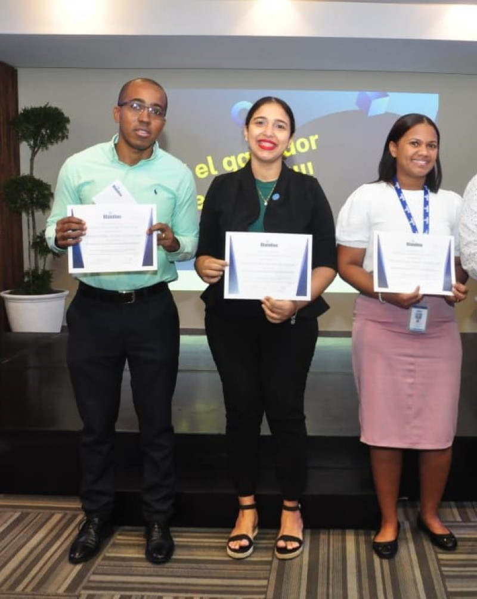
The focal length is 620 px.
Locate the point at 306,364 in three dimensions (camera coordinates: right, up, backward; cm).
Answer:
(23, -22, -209)

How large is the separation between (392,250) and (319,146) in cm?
391

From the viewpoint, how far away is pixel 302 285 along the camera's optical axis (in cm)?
194

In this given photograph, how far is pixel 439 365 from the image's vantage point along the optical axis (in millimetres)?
2113

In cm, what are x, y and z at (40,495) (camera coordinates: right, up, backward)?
(-86, -85, -268)

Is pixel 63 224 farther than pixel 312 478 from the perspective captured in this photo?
No

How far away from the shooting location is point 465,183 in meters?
5.72

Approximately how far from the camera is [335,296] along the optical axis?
583 cm

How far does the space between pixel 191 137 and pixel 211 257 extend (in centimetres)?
389

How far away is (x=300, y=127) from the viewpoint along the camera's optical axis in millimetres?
5641

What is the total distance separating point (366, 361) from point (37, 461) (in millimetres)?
1489

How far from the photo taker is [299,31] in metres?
4.72

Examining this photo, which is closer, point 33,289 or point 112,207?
point 112,207

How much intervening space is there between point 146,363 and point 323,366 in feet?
7.08

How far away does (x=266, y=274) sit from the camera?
193cm

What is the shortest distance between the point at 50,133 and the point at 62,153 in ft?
1.72

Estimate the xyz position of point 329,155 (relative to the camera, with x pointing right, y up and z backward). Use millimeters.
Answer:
(837, 1323, -5676)

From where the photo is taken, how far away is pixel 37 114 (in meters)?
5.28

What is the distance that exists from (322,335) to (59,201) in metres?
3.90

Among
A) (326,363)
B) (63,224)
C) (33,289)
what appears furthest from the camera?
(33,289)

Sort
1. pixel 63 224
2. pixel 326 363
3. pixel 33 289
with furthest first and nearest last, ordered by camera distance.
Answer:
pixel 33 289, pixel 326 363, pixel 63 224

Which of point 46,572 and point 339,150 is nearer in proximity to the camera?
point 46,572

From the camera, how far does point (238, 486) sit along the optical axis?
2188 millimetres
